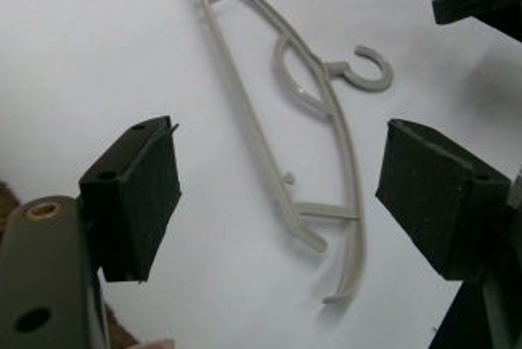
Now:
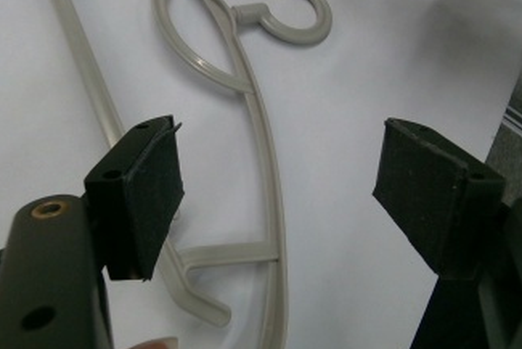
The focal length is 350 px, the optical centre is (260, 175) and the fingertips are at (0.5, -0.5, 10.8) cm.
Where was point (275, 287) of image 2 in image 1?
[356, 235]
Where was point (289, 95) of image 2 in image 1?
[363, 122]
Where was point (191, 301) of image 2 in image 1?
[303, 233]
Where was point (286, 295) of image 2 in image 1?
[364, 242]
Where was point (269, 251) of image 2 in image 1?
[351, 212]
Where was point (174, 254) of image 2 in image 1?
[292, 203]
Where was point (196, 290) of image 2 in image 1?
[306, 226]
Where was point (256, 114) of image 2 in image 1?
[342, 130]
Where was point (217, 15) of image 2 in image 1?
[314, 66]
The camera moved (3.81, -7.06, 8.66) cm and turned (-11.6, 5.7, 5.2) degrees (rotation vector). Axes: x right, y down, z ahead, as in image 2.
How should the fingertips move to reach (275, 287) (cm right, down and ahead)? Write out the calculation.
In image 1: (356, 235)
Lens distortion: small
Corrected for the turn = (356, 235) rotated by (11.6, -5.7, -5.2) degrees = (320, 156)
Parallax in y = 156 - 287 = -131 px
Pixels from centre = 156 - 175 = -19 px
Depth = (focal length * move down - pixels from centre * move ahead) / parallax = (350 * (-7.06) - (-19) * 8.66) / (-131) = (-2471 - (-164.54)) / (-131) = -2306.46 / (-131) = 17.6 cm
Right of the camera = (x - centre x) * depth / focal length = (275 - 260) * 17.6 / 350 = 0.8 cm
Down from the camera = (y - centre y) * depth / focal length = (287 - 175) * 17.6 / 350 = 5.6 cm
Offset = (right, down, depth) - fingertips = (0.8, 5.6, 17.6) - (0.5, -0.5, 10.8) = (0.3, 6.1, 6.8) cm
Between the fingers? no
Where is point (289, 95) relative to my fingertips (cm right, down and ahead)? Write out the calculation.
In image 1: (363, 122)
Lens distortion: small
Corrected for the turn = (363, 122) rotated by (11.6, -5.7, -5.2) degrees = (322, 40)
Parallax in y = 40 - 95 = -55 px
Pixels from centre = 40 - 175 = -135 px
Depth = (focal length * move down - pixels from centre * move ahead) / parallax = (350 * (-7.06) - (-135) * 8.66) / (-55) = (-2471 - (-1169.1)) / (-55) = -1301.9 / (-55) = 23.7 cm
Right of the camera = (x - centre x) * depth / focal length = (289 - 260) * 23.7 / 350 = 2.0 cm
Down from the camera = (y - centre y) * depth / focal length = (95 - 175) * 23.7 / 350 = -5.4 cm
Offset = (right, down, depth) - fingertips = (2.0, -5.4, 23.7) - (0.5, -0.5, 10.8) = (1.5, -4.9, 12.9) cm
Between the fingers? no
